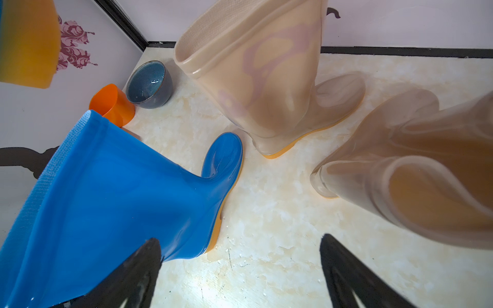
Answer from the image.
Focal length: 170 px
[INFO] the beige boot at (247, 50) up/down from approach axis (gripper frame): up by 92 mm
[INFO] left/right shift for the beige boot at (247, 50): right by 5 mm
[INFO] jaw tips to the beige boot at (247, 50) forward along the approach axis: 128 mm
